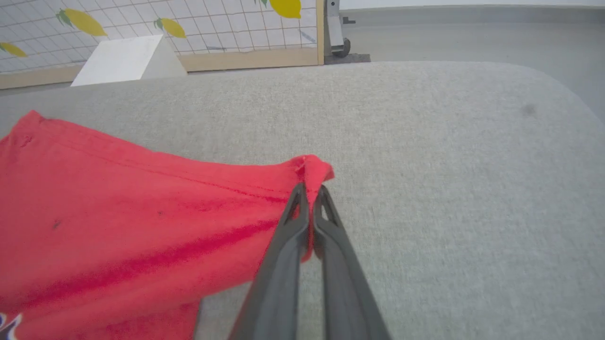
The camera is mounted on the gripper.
camera range to the garment at (118, 213): 155 millimetres
distance from camera to the white block at (122, 59): 632 millimetres
distance from camera to point (464, 53): 747 millimetres
camera range to point (388, 99): 211 millimetres
closest to lens, the lemon-patterned tiled wall at (188, 23) or point (206, 192): Point (206, 192)
